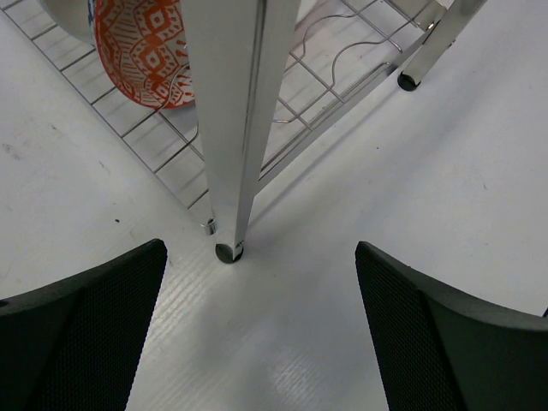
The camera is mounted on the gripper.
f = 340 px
What depth does the camera see pixel 37,199 at, in m? Answer: ~0.278 m
What depth does the camera see pixel 282,109 at, in m? Answer: ~0.329 m
What depth does the camera see pixel 443,75 at, in m? Answer: ~0.364 m
